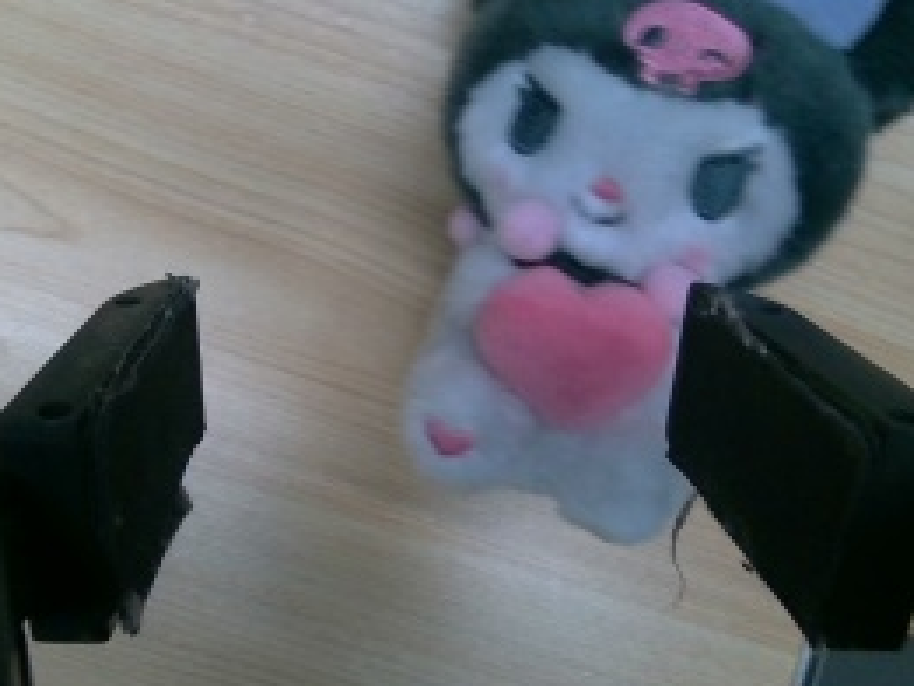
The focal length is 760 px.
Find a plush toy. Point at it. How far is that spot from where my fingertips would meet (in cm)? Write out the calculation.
Where the fingertips would meet: at (433, 348), depth ≈ 11.2 cm
Plush toy: at (614, 253), depth ≈ 12.4 cm
Forward = object depth − fingertip depth = 12.4 − 11.2 = 1.2 cm
Right of the fingertips ≈ 3.1 cm
Down from the fingertips ≈ -1.5 cm
Distance = √(forward² + right² + down²) = √(1.2² + 3.1² + (-1.5)²) = 3.6 cm
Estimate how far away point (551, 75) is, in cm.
12.3
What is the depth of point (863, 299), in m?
0.171
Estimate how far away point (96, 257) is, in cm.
16.6
